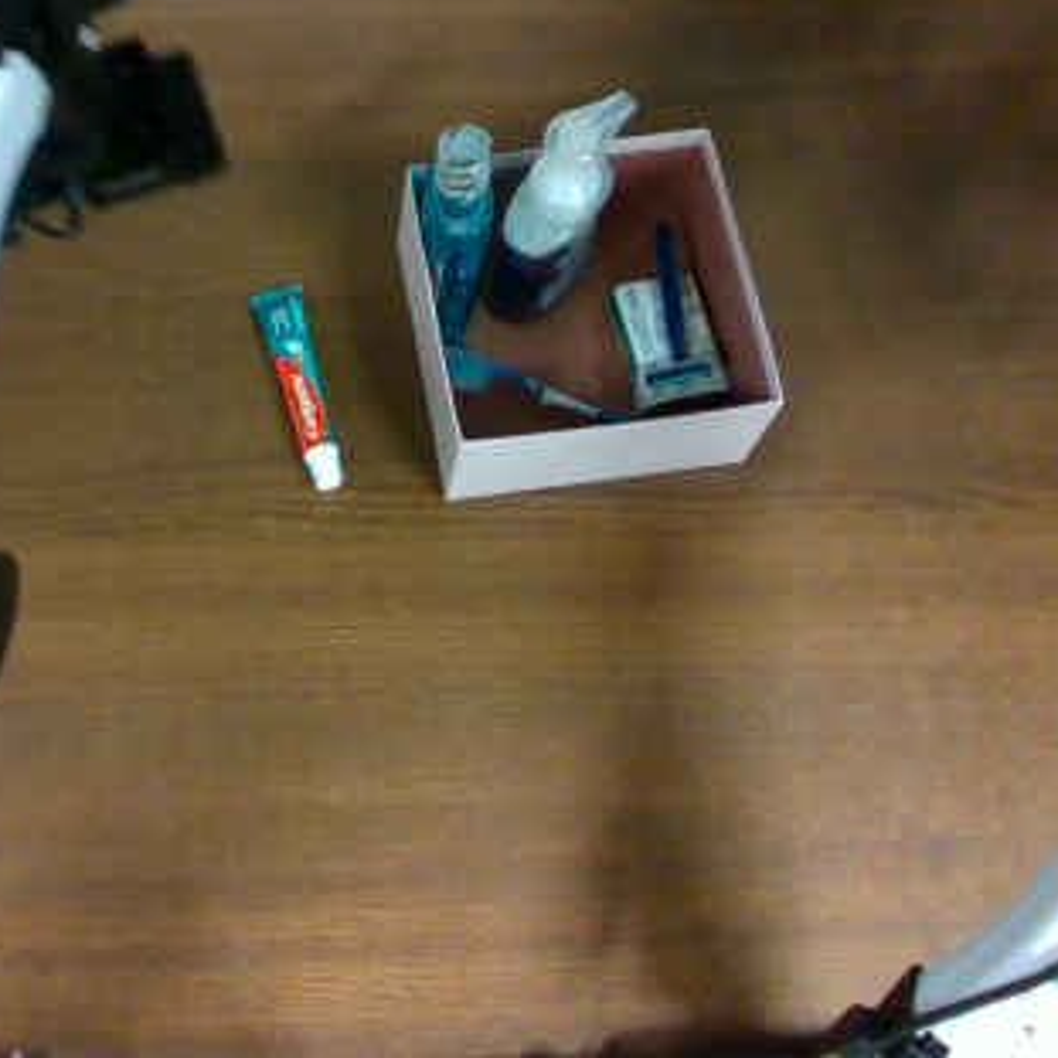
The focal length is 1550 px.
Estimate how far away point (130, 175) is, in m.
0.719
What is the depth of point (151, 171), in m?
0.722
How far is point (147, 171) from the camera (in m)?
0.722
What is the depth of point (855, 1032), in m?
0.710
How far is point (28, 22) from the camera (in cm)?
55.1
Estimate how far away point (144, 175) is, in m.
0.722
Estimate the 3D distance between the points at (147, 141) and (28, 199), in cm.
6.1
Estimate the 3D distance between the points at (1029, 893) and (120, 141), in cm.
52.2
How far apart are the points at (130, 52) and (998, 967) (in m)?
0.557
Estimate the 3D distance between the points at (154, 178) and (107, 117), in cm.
4.3
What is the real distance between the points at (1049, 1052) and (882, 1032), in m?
0.074
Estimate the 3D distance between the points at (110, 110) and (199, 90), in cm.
6.1
